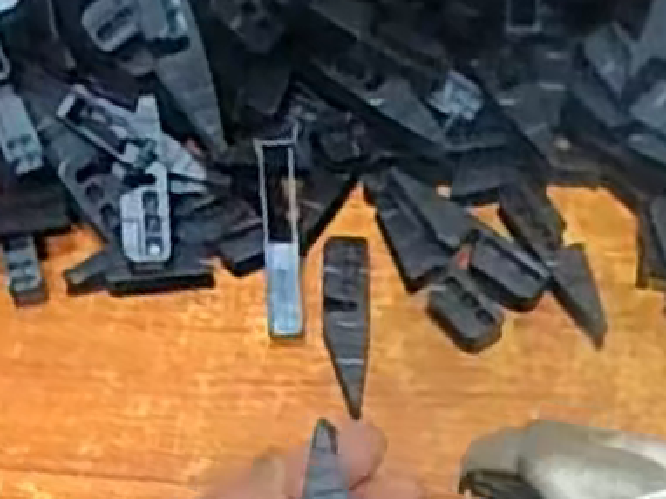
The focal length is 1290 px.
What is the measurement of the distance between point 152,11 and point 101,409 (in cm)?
13.4

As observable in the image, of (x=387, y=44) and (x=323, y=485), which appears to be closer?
(x=323, y=485)

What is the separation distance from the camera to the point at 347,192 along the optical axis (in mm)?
470

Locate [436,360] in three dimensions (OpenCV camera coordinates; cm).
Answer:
(3.5, 3.7, 43.5)

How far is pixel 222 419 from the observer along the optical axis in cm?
42.2

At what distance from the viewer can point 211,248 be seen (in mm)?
452

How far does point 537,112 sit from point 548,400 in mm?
102

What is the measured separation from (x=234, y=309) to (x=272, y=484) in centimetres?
11.5

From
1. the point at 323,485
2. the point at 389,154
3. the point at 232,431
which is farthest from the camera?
the point at 389,154

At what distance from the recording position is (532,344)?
440 mm

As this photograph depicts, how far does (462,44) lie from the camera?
1.516 ft

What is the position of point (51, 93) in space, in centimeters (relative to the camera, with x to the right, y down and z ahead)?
(-9.9, -5.5, 45.7)

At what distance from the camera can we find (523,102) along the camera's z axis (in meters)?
0.456

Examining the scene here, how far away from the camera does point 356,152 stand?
0.459m

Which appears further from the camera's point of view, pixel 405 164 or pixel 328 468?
pixel 405 164

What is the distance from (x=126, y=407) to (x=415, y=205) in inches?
4.76

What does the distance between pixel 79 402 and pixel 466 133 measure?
163 mm

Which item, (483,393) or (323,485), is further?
(483,393)

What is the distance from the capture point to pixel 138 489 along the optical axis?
40.6 centimetres

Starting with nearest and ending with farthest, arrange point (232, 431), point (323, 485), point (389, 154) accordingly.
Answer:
point (323, 485)
point (232, 431)
point (389, 154)

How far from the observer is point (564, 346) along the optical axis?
0.438 meters

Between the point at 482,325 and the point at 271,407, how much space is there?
0.249 ft

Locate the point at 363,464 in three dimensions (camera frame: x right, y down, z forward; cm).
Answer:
(0.9, 6.2, 37.1)
